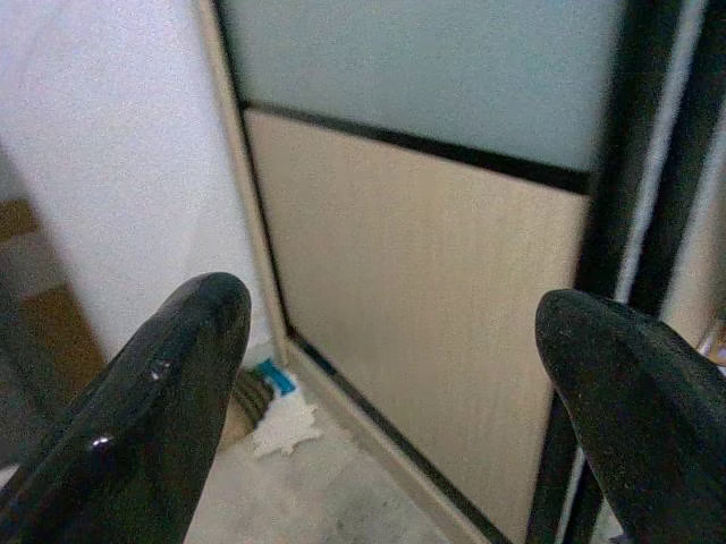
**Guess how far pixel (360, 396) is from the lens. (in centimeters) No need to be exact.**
Around 103 cm.

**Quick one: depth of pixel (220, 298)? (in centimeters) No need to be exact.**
Maybe 8 cm.

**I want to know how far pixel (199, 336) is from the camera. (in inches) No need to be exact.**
Looks like 3 in.

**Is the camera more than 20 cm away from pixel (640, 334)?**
No.

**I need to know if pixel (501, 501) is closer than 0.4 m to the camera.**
No.

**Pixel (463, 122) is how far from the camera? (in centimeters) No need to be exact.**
Maybe 50 cm.

